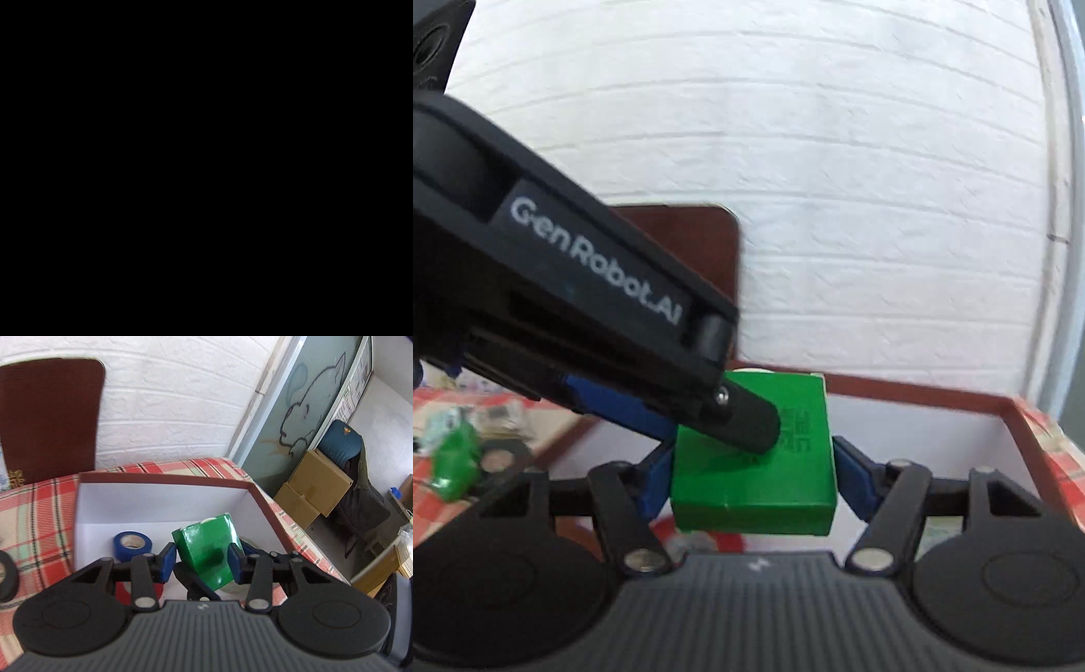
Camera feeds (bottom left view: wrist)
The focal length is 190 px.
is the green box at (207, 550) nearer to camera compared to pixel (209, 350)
Yep.

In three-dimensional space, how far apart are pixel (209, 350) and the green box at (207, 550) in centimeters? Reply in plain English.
About 45.2 cm apart.

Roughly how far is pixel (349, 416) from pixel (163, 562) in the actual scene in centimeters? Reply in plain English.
Roughly 227.7 cm.

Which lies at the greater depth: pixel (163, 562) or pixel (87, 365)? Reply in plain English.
Pixel (87, 365) is the farther one.

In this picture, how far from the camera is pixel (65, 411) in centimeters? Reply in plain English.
Approximately 25.0 cm.

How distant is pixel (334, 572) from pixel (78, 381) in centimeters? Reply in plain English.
Close to 69.4 cm.

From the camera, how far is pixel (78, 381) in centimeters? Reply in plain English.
Roughly 22.9 cm from the viewpoint.

